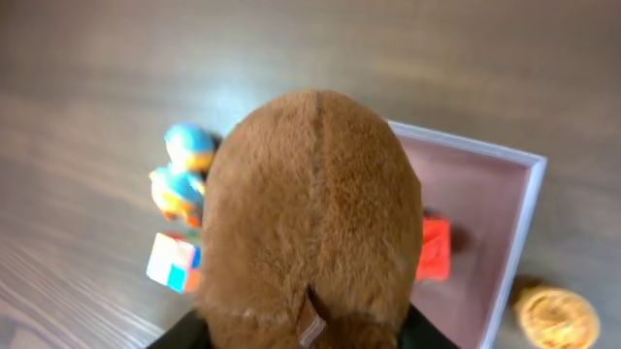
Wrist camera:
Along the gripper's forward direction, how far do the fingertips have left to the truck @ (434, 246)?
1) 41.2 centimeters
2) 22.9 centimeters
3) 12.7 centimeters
3)
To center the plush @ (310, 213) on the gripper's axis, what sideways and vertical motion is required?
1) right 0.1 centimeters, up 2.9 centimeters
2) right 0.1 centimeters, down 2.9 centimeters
1)
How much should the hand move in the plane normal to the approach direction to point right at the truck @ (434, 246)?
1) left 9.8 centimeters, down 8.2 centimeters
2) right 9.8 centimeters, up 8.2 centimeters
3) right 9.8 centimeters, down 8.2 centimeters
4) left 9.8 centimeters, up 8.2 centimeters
3)
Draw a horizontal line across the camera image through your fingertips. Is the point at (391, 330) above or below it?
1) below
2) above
1)
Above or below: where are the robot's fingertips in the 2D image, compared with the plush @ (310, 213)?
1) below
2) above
1)
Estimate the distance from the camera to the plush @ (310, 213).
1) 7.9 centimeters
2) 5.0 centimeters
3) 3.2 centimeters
1)
